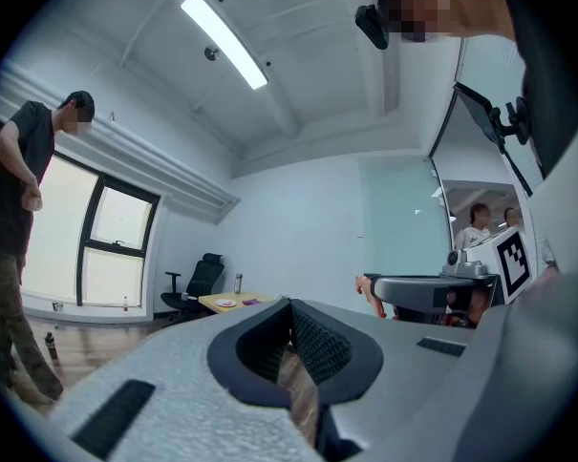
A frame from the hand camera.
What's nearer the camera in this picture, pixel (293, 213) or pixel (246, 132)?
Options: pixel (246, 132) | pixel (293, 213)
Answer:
pixel (293, 213)
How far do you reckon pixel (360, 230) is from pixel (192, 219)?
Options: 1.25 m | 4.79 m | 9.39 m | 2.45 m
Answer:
2.45 m
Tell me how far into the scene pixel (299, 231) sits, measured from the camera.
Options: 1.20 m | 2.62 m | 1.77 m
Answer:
1.77 m
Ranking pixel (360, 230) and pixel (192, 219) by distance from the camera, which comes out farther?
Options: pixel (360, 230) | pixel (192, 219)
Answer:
pixel (192, 219)
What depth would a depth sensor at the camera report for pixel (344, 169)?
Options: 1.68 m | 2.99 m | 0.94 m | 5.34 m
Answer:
1.68 m
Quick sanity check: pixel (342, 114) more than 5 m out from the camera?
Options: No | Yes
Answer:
No
